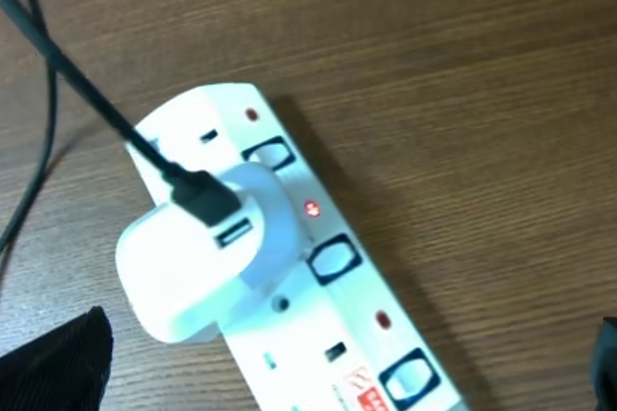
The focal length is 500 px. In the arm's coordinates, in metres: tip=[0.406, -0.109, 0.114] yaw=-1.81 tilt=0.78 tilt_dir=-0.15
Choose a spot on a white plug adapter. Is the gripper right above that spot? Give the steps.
White plug adapter: pixel (200, 273)
Spot straight below the gripper: (378, 340)
Error right in the image: about -0.060 m
Error up in the image: about 0.021 m
Image right, in the arm's axes = (cos(yaw), sin(yaw)) = (cos(-1.81), sin(-1.81)) = (-0.237, -0.972)
Image up, in the arm's axes = (-sin(yaw), cos(yaw)) = (0.972, -0.237)
Move = error right * image right + error up * image up = -0.060 * (-0.237, -0.972) + 0.021 * (0.972, -0.237) = (0.035, 0.053) m
New position = tip + move = (0.406, -0.109) + (0.035, 0.053) = (0.441, -0.056) m
Length of the move = sqrt(0.035^2 + 0.053^2) = 0.064 m
Lined up (within 0.02 m)? 0.064 >= 0.02, so no
